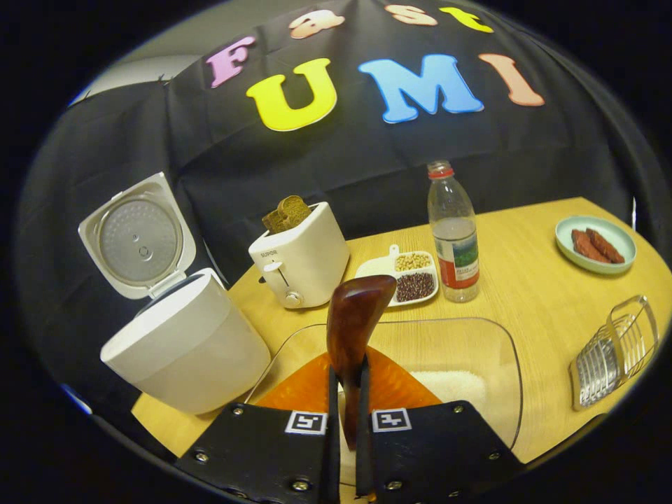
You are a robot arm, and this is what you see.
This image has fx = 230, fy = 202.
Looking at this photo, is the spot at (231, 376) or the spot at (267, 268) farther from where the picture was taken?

the spot at (267, 268)

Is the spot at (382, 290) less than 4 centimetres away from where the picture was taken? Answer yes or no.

no

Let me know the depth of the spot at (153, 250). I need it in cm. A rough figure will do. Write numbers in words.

thirty-six centimetres

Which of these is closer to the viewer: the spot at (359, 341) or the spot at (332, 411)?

the spot at (332, 411)

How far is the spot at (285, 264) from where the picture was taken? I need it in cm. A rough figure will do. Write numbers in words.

thirty-nine centimetres

